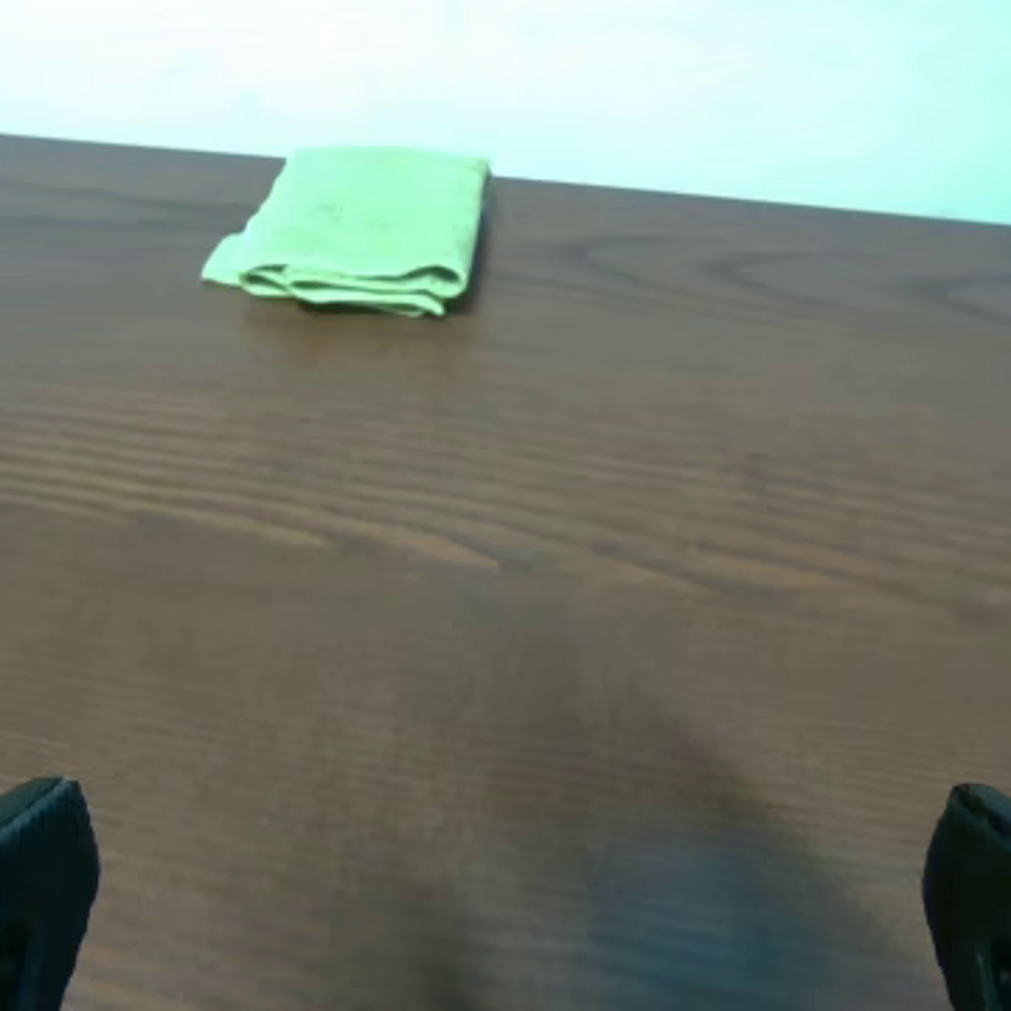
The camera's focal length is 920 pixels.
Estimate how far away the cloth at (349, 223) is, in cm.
48.3
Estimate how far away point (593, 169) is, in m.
0.605
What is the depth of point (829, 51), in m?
0.542
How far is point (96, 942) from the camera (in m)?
0.225
